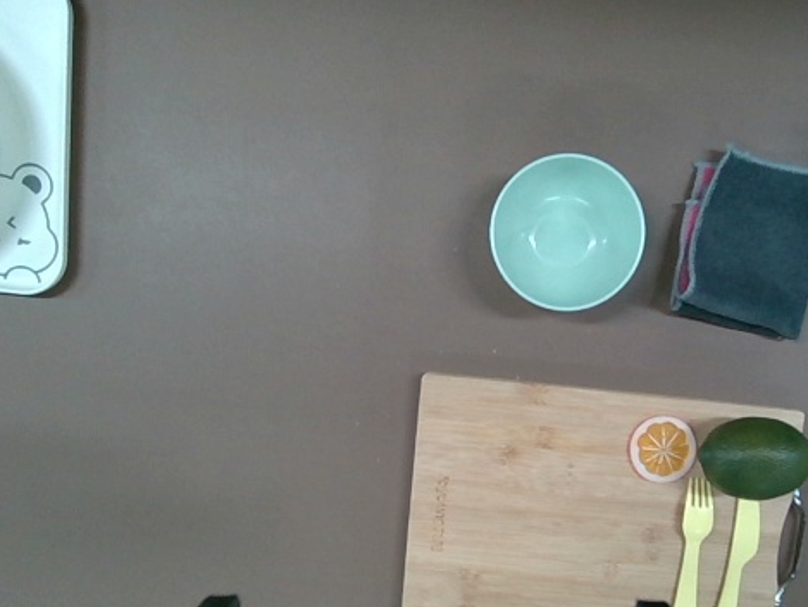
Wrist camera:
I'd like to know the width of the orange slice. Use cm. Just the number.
5.6
